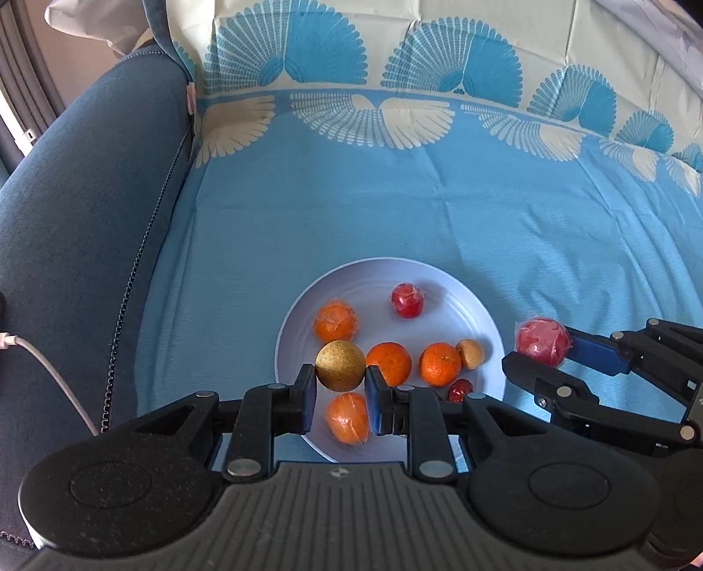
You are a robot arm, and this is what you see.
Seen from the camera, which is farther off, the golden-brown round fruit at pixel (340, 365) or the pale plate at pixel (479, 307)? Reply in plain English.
the pale plate
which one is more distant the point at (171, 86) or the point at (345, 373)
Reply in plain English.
The point at (171, 86).
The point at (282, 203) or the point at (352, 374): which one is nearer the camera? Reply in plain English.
the point at (352, 374)
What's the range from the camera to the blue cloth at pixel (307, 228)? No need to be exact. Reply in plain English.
The camera is 35 centimeters from the blue cloth at pixel (307, 228).
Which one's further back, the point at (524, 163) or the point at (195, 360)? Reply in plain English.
The point at (524, 163) lies farther out.
